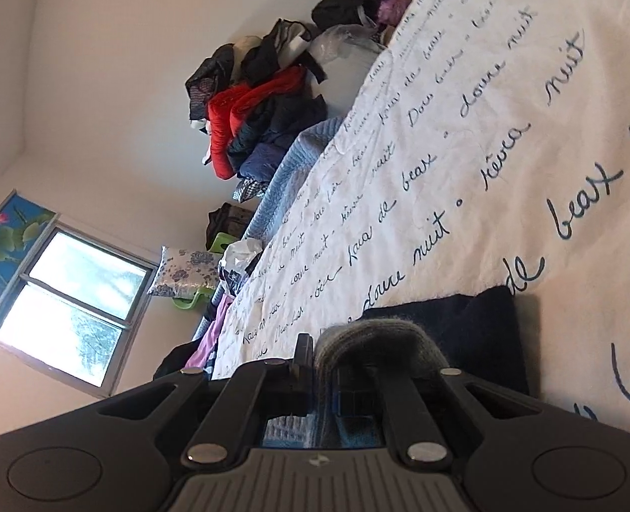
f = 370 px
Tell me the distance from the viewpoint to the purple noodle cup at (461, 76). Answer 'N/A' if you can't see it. N/A
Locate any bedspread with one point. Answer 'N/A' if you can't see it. (548, 120)
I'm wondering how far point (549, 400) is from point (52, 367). roughly 256.9 centimeters
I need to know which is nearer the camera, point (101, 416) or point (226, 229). point (101, 416)
